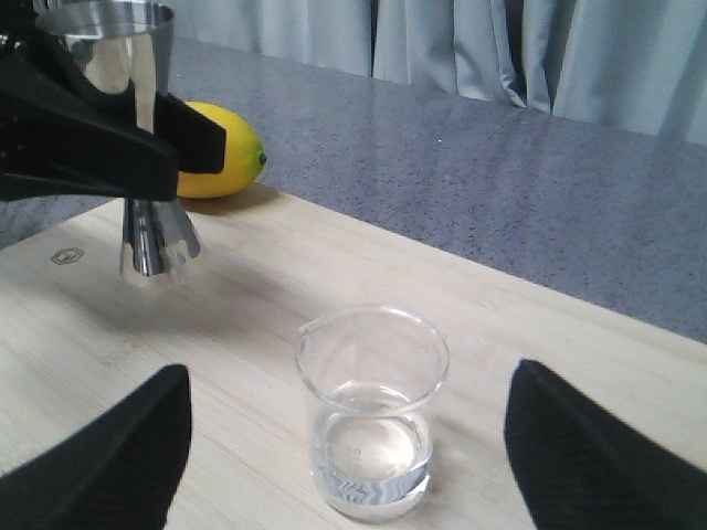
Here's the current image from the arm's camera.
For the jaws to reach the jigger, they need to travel 7.9 cm left, 7.3 cm up and 9.7 cm forward.
